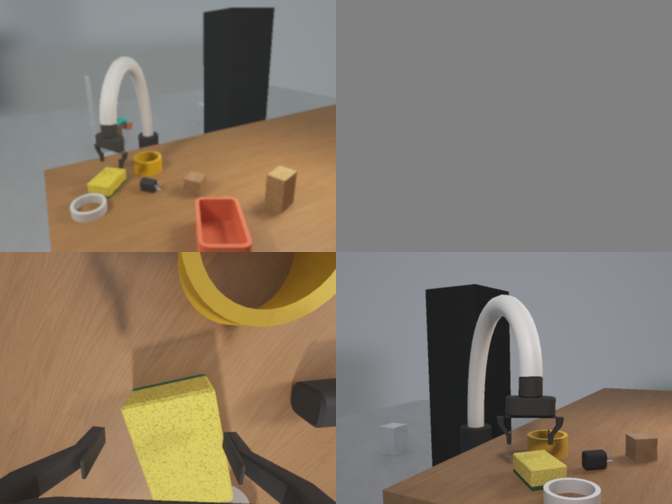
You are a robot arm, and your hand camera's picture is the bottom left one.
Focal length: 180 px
1. Looking at this photo, what's the depth of the sponge @ (179, 439) (cm)? Reply in plain English.
The photo places the sponge @ (179, 439) at a depth of 14 cm.
2. How far does the camera sit from the point at (268, 420) (cm)? Reply in plain English.
From the viewpoint of this photo, the point at (268, 420) is 17 cm away.
3. Given the point at (168, 350) and the point at (59, 422), return the one closer to the camera. Reply in plain English.
Of the point at (168, 350) and the point at (59, 422), the one in front from the camera's view is the point at (168, 350).
4. Less than 30 cm from the camera: is that where the point at (252, 418) is?
yes
5. how far is the point at (293, 273) from the point at (155, 457) in real life
I need it in cm. Reply in plain English.
The Euclidean distance from the point at (155, 457) to the point at (293, 273) measures 17 cm.
6. Measure the straight-line distance from the point at (168, 350) to the sponge @ (179, 439). I need it in cm. Reply in plain English.
The 3D distance between the point at (168, 350) and the sponge @ (179, 439) comes to 7 cm.
7. What distance is the point at (296, 421) from the camera at (cm)? Reply in plain English.
From the lens, the point at (296, 421) is about 17 cm away.
